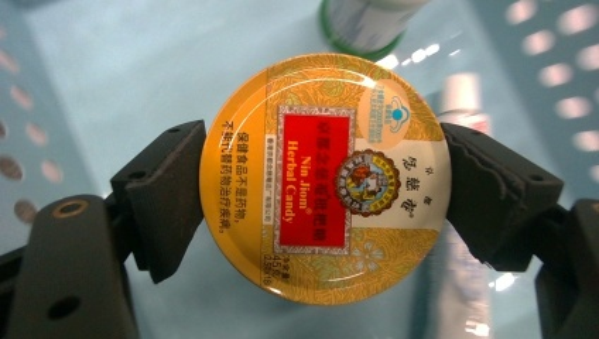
Q: Width of the round yellow candy tin please.
A) 6.4 cm
B) 1.5 cm
C) 3.1 cm
D) 0.7 cm
A: A
Q: Along the viewing direction, how far away is the round yellow candy tin?
A) 15.4 cm
B) 7.7 cm
A: B
